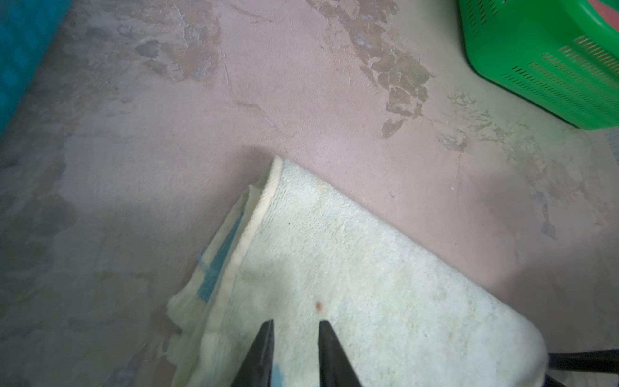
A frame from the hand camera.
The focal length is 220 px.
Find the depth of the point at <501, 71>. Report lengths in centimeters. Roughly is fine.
27
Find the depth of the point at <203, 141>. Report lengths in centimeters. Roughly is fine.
14
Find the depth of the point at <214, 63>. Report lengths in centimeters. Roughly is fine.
16
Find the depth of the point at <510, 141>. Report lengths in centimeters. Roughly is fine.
28
